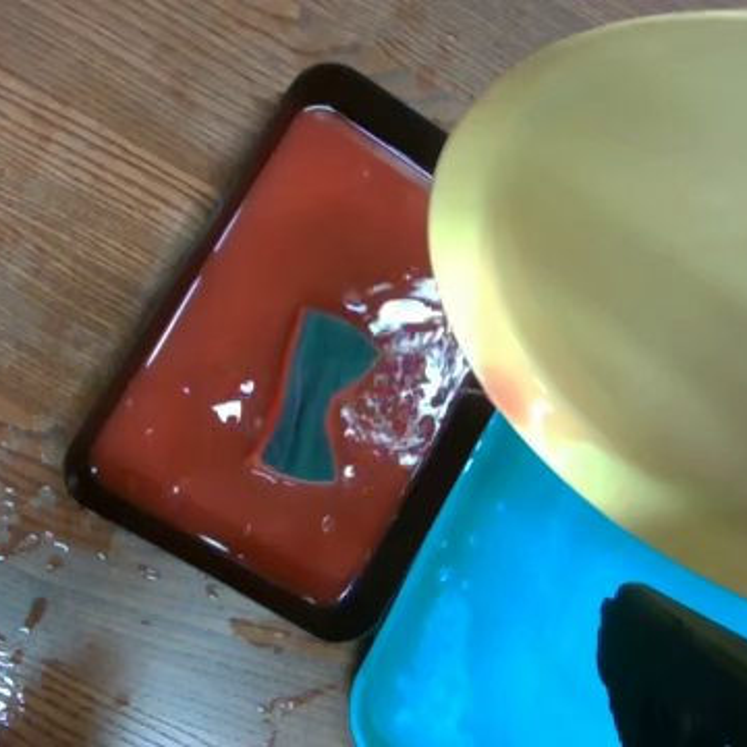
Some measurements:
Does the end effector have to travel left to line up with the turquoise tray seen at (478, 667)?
No.
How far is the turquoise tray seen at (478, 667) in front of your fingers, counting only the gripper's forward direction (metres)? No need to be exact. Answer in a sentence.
In the pointing direction, the distance still to close between the jaws and the turquoise tray seen at (478, 667) is 0.21 m.
